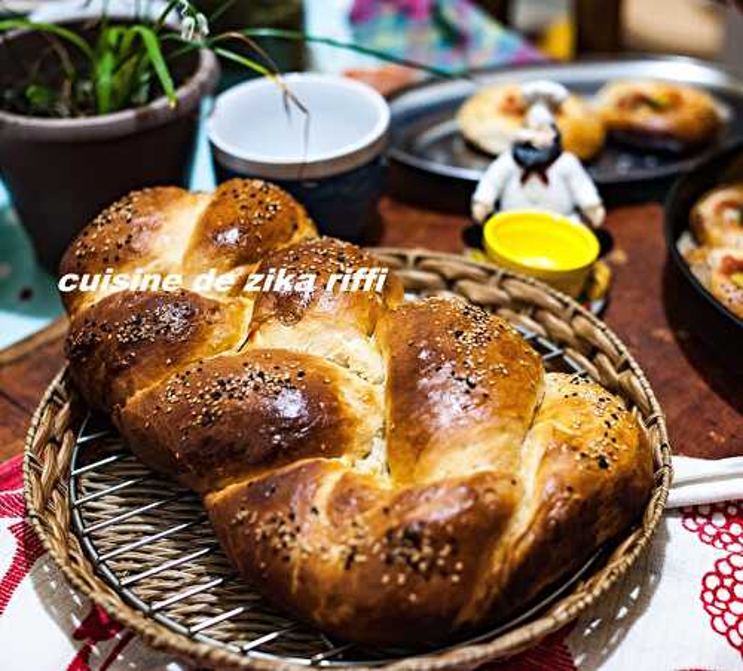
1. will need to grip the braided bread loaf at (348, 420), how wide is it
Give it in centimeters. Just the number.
15.3
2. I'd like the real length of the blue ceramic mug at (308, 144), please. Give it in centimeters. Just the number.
11.4
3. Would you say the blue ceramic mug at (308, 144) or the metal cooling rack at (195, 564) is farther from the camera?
blue ceramic mug
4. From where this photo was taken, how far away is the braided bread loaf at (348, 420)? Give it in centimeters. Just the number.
59.9
